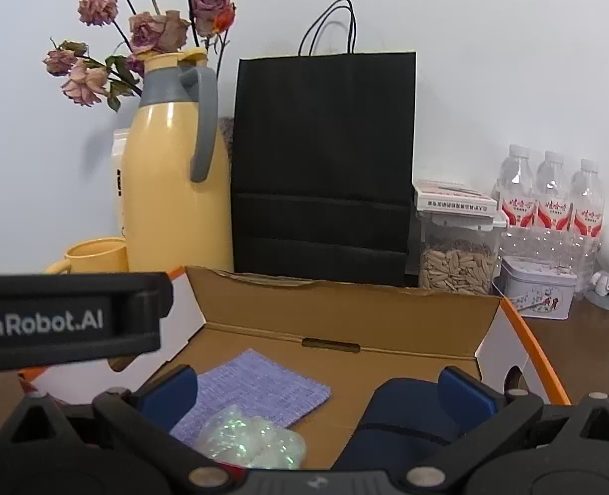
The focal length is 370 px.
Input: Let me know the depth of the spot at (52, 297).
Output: 8.0 cm.
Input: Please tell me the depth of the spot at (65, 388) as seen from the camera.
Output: 20.3 cm.
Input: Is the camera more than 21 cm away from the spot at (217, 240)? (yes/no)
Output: Yes.
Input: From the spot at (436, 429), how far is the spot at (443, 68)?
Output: 51.1 cm.
